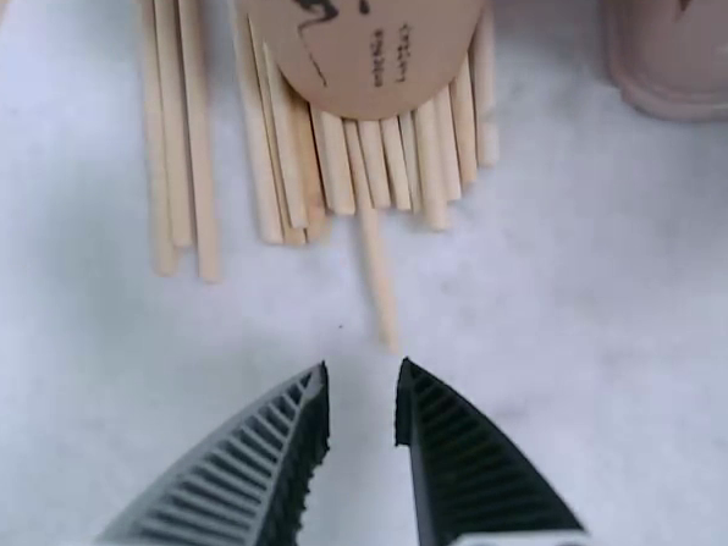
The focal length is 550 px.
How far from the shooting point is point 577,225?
0.606 ft

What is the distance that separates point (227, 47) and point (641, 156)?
0.144 meters

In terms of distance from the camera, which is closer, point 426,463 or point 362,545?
point 426,463

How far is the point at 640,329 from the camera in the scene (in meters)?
0.183

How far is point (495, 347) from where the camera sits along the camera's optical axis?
0.186m

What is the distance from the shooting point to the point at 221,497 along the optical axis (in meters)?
0.093

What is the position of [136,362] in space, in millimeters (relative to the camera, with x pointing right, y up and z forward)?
(-82, -32, 198)

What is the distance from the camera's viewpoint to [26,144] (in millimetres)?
202

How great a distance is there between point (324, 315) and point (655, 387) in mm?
110

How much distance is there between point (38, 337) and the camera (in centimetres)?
20.0

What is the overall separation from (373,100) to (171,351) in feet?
0.365

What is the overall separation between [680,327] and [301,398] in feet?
0.427

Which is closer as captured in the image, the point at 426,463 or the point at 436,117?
the point at 426,463

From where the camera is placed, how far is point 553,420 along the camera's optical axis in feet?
0.605

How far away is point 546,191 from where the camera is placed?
0.186 m

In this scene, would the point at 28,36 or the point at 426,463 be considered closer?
the point at 426,463

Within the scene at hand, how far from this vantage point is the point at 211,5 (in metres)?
0.196

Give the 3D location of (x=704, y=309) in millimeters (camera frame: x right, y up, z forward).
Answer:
(109, -12, 181)

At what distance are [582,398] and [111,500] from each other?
16.7 cm

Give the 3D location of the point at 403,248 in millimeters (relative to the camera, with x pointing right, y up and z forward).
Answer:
(14, 8, 190)

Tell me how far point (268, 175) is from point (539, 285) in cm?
9.8
